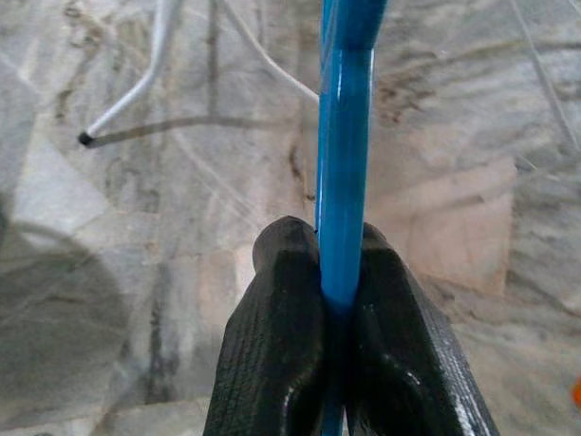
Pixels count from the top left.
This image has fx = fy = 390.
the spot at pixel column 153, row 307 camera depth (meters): 0.753
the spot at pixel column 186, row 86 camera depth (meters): 0.929
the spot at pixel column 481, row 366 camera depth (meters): 0.754
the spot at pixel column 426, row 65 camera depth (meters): 0.988
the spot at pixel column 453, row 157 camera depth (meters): 0.906
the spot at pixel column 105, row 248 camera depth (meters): 0.787
